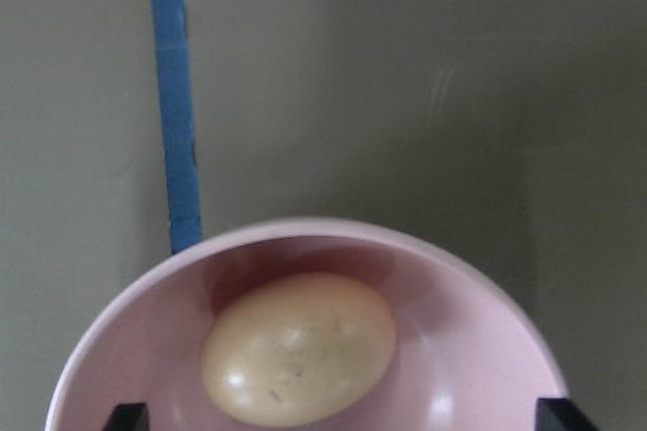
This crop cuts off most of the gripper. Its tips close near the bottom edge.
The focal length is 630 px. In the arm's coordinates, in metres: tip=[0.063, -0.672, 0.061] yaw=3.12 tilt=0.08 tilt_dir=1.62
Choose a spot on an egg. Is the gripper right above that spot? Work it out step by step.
Egg: at (303, 344)
Going straight down, the gripper lands at: (330, 375)
Offset right in the image ≈ -0.007 m
Offset up in the image ≈ 0.010 m
Image right, in the arm's axes = (cos(yaw), sin(yaw)) = (cos(3.12), sin(3.12)) = (-1.000, 0.022)
Image up, in the arm's axes = (-sin(yaw), cos(yaw)) = (-0.022, -1.000)
Move = offset right * image right + offset up * image up = -0.007 * (-1.000, 0.022) + 0.010 * (-0.022, -1.000) = (0.007, -0.010) m
Goal = tip + move = (0.063, -0.672) + (0.007, -0.010) = (0.070, -0.682) m
Distance to move = sqrt(0.007^2 + (-0.010)^2) = 0.012 m
Lined up (within 0.02 m)? 0.012 < 0.02, so yes
